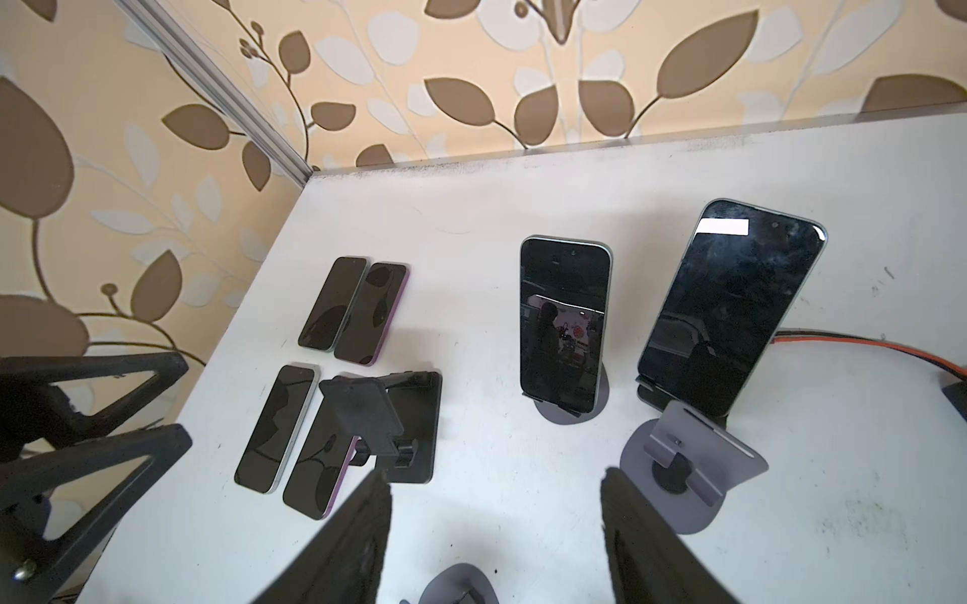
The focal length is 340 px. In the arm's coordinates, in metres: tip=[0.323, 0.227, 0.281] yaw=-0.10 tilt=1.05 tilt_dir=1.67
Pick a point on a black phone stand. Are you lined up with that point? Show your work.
Black phone stand: at (388, 409)
Where the gripper would land if lowered vertically: (583, 510)
Error right in the picture: about -0.160 m
Error up in the picture: about 0.072 m
Picture right, in the arm's axes = (cos(yaw), sin(yaw)) = (cos(-0.10), sin(-0.10)) = (0.995, -0.100)
Picture up, in the arm's axes = (-sin(yaw), cos(yaw)) = (0.100, 0.995)
Move = error right * picture right + error up * picture up = -0.160 * (0.995, -0.100) + 0.072 * (0.100, 0.995) = (-0.152, 0.088) m
Goal = tip + move = (0.323, 0.227) + (-0.152, 0.088) = (0.171, 0.315) m
Length of the move = sqrt((-0.152)^2 + 0.088^2) = 0.176 m
Lined up (within 0.02 m)? 0.176 >= 0.02, so no
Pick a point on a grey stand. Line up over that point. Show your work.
Grey stand: at (713, 456)
Where the gripper would land if lowered vertically: (583, 510)
Error right in the picture: about 0.096 m
Error up in the picture: about 0.028 m
Picture right, in the arm's axes = (cos(yaw), sin(yaw)) = (cos(-0.10), sin(-0.10)) = (0.995, -0.100)
Picture up, in the arm's axes = (-sin(yaw), cos(yaw)) = (0.100, 0.995)
Move = error right * picture right + error up * picture up = 0.096 * (0.995, -0.100) + 0.028 * (0.100, 0.995) = (0.098, 0.018) m
Goal = tip + move = (0.323, 0.227) + (0.098, 0.018) = (0.421, 0.245) m
Length of the move = sqrt(0.098^2 + 0.018^2) = 0.100 m
Already lined up (within 0.02 m)? 0.100 >= 0.02, so no
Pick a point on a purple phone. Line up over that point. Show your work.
Purple phone: at (370, 313)
Where the gripper would land if lowered vertically: (583, 510)
Error right in the picture: about -0.273 m
Error up in the picture: about 0.230 m
Picture right, in the arm's axes = (cos(yaw), sin(yaw)) = (cos(-0.10), sin(-0.10)) = (0.995, -0.100)
Picture up, in the arm's axes = (-sin(yaw), cos(yaw)) = (0.100, 0.995)
Move = error right * picture right + error up * picture up = -0.273 * (0.995, -0.100) + 0.230 * (0.100, 0.995) = (-0.249, 0.256) m
Goal = tip + move = (0.323, 0.227) + (-0.249, 0.256) = (0.074, 0.483) m
Length of the move = sqrt((-0.249)^2 + 0.256^2) = 0.357 m
Already lined up (within 0.02 m)? 0.357 >= 0.02, so no
